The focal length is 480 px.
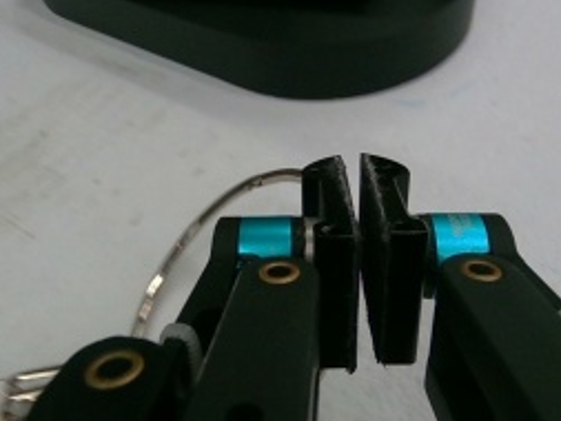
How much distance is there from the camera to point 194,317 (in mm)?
78

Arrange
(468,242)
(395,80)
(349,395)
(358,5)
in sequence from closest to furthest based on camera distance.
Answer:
(468,242) → (349,395) → (395,80) → (358,5)

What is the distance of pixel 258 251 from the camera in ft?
0.299

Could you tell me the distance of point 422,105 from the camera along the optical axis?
0.694ft

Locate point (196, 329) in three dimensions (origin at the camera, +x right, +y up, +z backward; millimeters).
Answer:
(-13, -19, -76)

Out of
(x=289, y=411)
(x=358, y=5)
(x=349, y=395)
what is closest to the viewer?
(x=289, y=411)

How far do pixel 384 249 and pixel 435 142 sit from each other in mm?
125

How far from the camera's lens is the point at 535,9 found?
248 millimetres

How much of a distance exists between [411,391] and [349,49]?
0.137 m

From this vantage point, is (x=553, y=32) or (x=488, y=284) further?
(x=553, y=32)

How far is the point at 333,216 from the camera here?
93 millimetres

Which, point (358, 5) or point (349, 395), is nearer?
point (349, 395)

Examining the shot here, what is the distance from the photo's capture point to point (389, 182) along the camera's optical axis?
99 mm

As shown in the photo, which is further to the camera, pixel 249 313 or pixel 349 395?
pixel 349 395

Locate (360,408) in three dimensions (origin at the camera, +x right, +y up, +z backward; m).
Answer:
(0.023, -0.056, -0.134)

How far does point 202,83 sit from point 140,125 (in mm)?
38

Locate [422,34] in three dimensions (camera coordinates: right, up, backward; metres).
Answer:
(0.061, 0.076, -0.205)

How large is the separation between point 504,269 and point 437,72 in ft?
0.568

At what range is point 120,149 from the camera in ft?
0.721

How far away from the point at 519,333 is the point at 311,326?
0.027 meters

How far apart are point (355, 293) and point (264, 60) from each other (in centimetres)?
15.2

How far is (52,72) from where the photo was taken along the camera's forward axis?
0.269 metres

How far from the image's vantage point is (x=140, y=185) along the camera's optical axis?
8.03 inches
